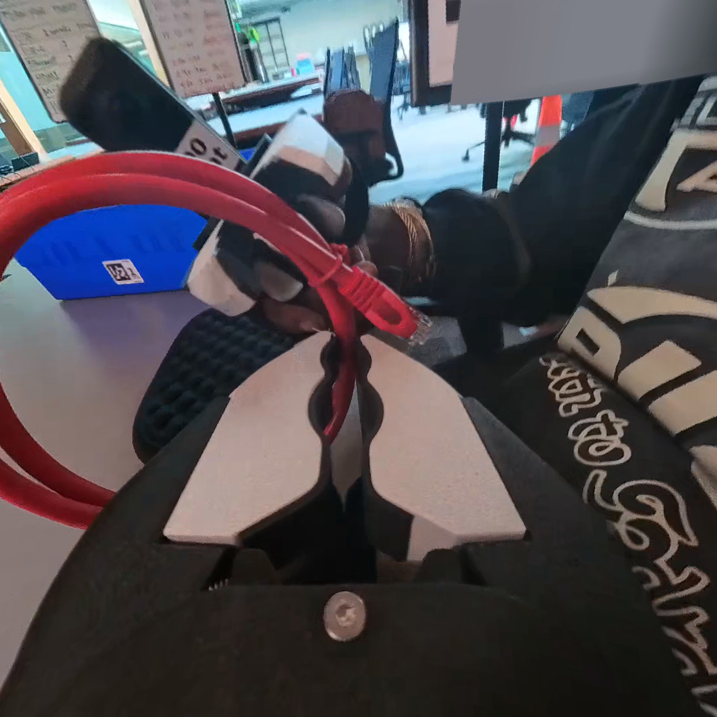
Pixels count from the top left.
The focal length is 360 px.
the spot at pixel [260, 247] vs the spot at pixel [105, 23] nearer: spot at pixel [260, 247]
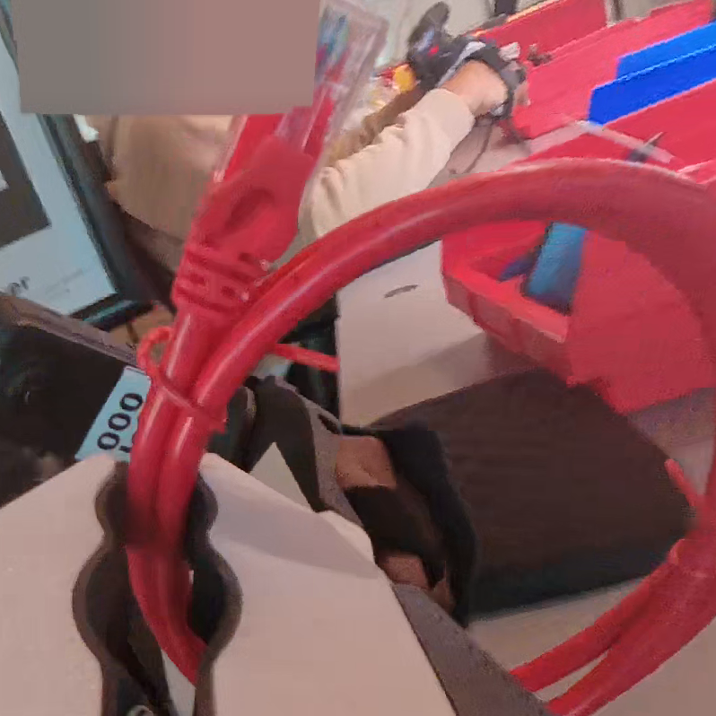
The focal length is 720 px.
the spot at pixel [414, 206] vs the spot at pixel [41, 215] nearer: spot at pixel [414, 206]
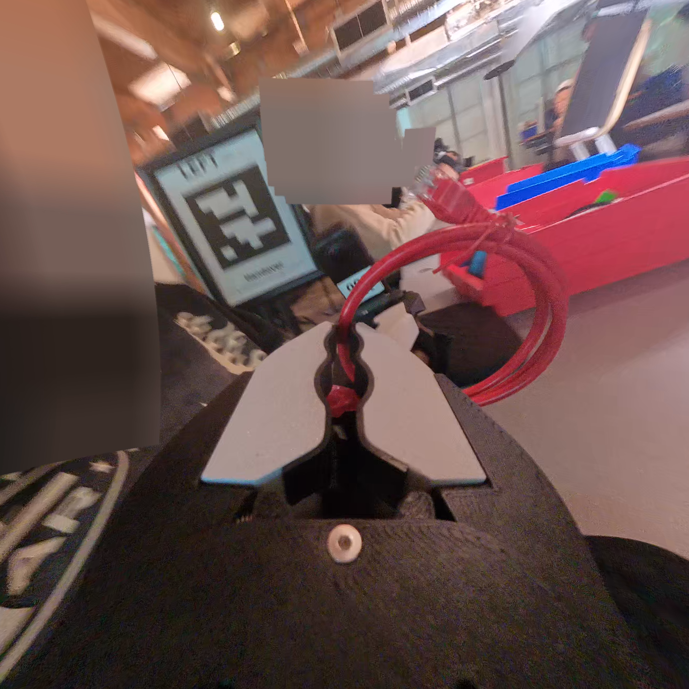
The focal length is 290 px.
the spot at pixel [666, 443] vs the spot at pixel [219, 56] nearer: spot at pixel [666, 443]
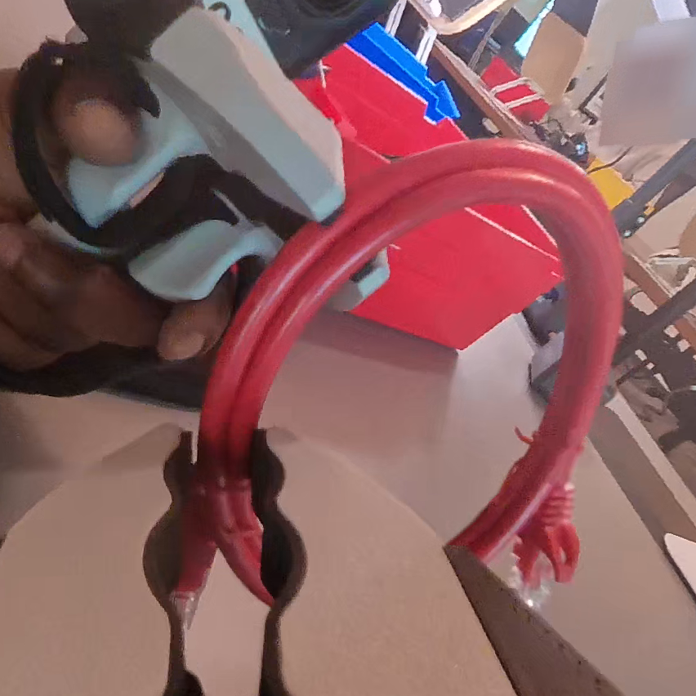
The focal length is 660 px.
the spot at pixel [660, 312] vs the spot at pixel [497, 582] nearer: spot at pixel [497, 582]
